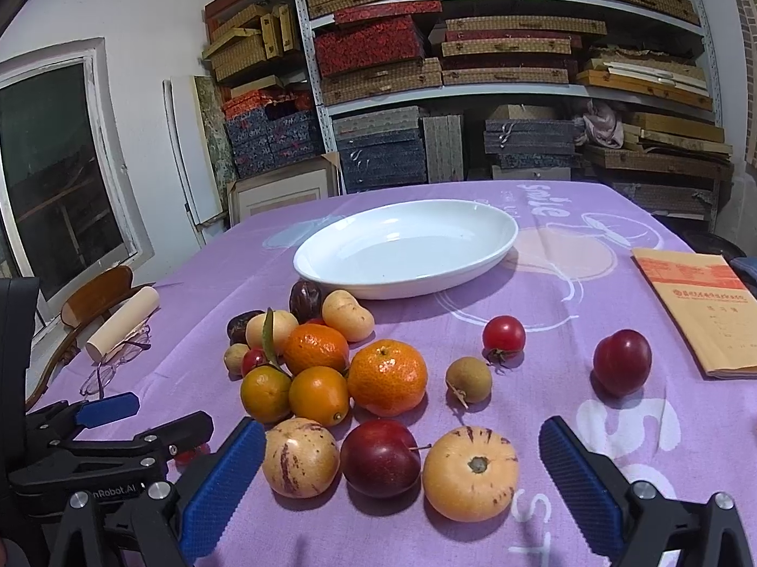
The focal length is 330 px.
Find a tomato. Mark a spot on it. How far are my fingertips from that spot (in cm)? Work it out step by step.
Where the fingertips would meet: pixel (403, 419), depth ≈ 12.9 cm
Tomato: pixel (504, 336), depth ≈ 21.4 cm
Ahead = object depth - fingertip depth = 21.4 - 12.9 = 8.5 cm
Right of the fingertips ≈ 6.8 cm
Down from the fingertips ≈ -3.1 cm
Total distance = sqrt(ahead^2 + right^2 + down^2) = sqrt(8.5^2 + 6.8^2 + (-3.1)^2) = 11.3 cm
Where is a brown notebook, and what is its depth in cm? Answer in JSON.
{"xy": [677, 278], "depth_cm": 26.5}
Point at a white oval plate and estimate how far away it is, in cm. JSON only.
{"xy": [411, 248], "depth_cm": 39.8}
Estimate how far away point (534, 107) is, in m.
1.144
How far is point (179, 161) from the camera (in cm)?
119.7
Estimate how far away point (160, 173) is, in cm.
112.2
